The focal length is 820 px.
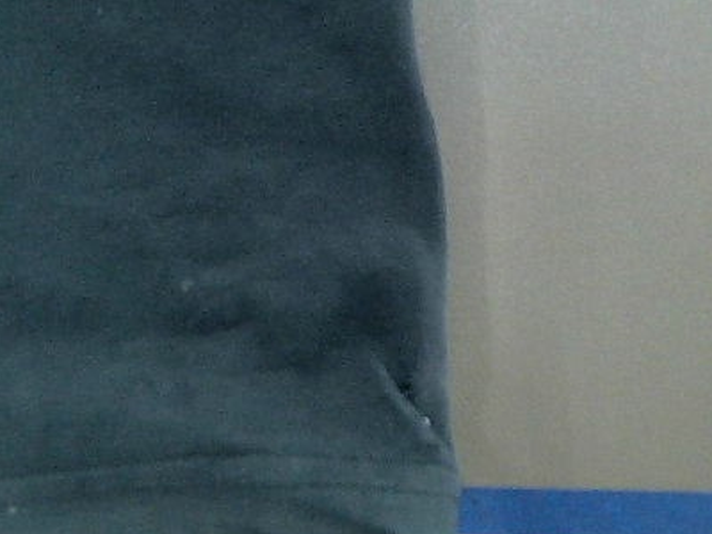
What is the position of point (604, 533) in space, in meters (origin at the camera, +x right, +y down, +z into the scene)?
(0.051, 0.054, 0.171)

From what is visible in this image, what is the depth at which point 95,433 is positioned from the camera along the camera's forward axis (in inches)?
6.94

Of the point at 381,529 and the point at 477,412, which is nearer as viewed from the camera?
the point at 381,529

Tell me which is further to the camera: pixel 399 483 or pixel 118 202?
pixel 118 202

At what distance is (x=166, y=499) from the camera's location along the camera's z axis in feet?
0.555

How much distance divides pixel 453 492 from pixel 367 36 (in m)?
0.097

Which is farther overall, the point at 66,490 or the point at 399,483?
the point at 66,490

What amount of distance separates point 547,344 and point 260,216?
0.222 feet

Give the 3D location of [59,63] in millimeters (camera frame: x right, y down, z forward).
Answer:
(-70, -48, 192)

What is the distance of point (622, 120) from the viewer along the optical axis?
0.586 feet

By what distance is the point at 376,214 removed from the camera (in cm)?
17.6

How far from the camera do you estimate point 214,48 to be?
18.6 centimetres

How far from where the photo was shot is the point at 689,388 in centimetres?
17.2

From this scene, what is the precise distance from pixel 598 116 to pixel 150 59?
0.336 feet

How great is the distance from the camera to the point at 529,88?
18.2 centimetres

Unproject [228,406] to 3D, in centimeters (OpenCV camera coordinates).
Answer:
(-2.6, 2.9, 17.1)

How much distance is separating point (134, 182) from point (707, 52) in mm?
131

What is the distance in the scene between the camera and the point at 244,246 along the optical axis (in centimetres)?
18.1

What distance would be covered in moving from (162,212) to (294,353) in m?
0.044

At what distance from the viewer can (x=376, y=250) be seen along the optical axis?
0.573ft
